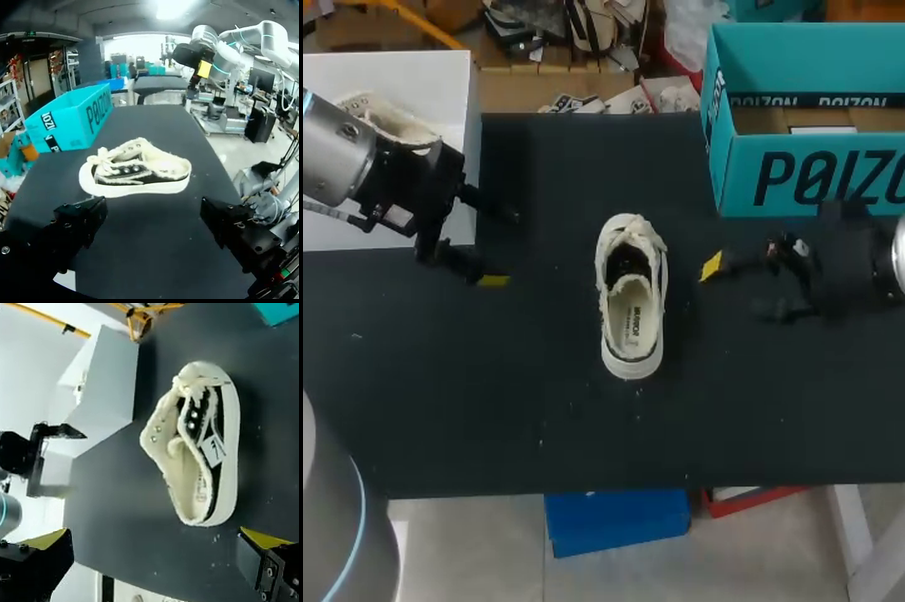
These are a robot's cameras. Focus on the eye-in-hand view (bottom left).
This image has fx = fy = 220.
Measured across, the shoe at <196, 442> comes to 13.8 cm.
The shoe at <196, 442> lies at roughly 26.1 cm from the camera.
